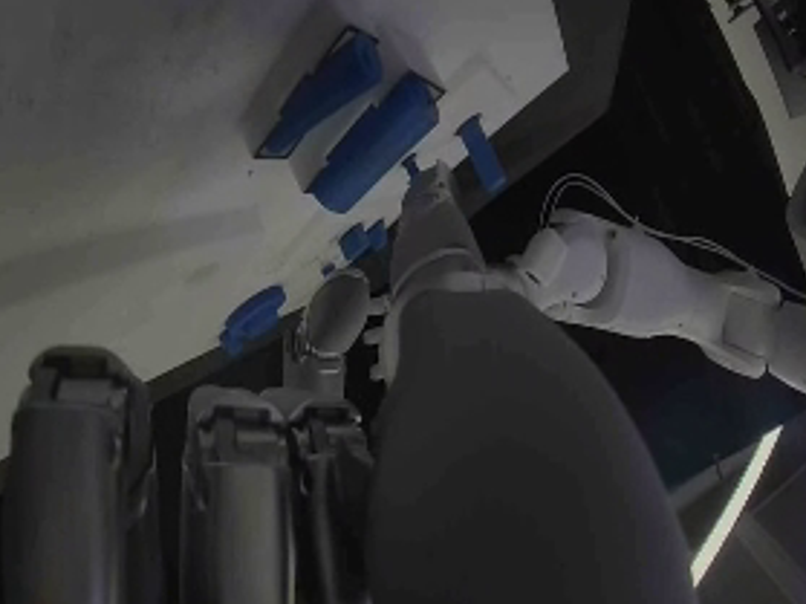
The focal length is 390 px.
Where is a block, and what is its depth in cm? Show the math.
Pixel: (382, 137)
Edges: (319, 200), (431, 88)
Apparent span = sqrt((431 - 319)**2 + (200 - 88)**2) = 158 px
Physical span ~ 6.6 cm
Depth = focal length * physical span / apparent span = 390 * 6.6 / 158 = 16.3 cm
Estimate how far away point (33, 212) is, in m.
0.097
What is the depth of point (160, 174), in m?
0.133
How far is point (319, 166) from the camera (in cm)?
17.3
